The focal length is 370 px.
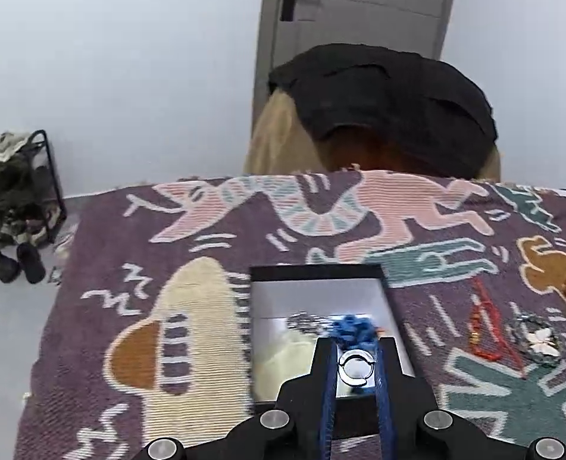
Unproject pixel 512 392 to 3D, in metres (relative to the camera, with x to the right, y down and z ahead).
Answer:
(0.185, 0.134, 0.236)

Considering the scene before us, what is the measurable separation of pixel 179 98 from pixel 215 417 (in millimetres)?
1558

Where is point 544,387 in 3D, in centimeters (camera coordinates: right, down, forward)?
(22.2, 13.7, 23.6)

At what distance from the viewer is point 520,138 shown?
43.81 inches

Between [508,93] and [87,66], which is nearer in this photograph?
[508,93]

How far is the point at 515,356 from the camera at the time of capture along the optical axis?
26.6 centimetres

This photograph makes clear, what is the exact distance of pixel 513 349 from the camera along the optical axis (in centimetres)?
27.5

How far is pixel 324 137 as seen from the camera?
628mm

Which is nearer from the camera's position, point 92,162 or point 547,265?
point 547,265

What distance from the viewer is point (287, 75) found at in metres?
0.657

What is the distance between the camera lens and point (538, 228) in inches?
17.55

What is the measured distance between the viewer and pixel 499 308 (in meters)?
0.318

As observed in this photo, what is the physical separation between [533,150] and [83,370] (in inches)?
54.01

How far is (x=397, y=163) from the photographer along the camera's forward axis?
0.739 m

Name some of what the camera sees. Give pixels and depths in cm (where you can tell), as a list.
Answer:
- patterned cloth (559, 412): 21.3 cm
- patterned purple blanket (243, 234): 40.5 cm
- black garment (386, 103): 65.9 cm
- small silver ring (353, 368)
- open black box (318, 275): 28.0 cm
- shoe rack (2, 198)

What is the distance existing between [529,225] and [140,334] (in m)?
0.519

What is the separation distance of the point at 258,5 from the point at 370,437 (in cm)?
159.5

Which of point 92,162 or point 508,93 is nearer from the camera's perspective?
point 508,93
